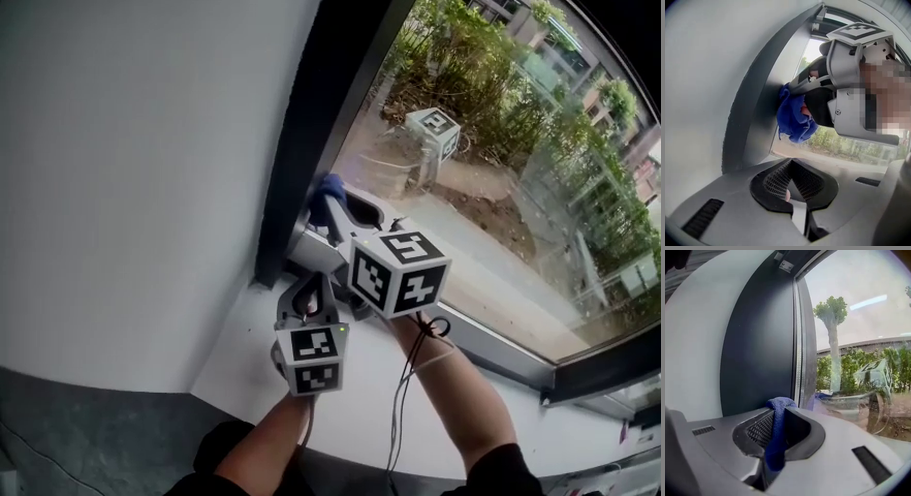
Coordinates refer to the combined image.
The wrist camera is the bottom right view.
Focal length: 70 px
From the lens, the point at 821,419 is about 7 cm away.
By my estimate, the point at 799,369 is 14 cm from the camera.
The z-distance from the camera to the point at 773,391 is 11 cm.
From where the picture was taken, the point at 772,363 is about 11 cm away.
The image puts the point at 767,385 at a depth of 11 cm.
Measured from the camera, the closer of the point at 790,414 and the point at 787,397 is the point at 790,414.
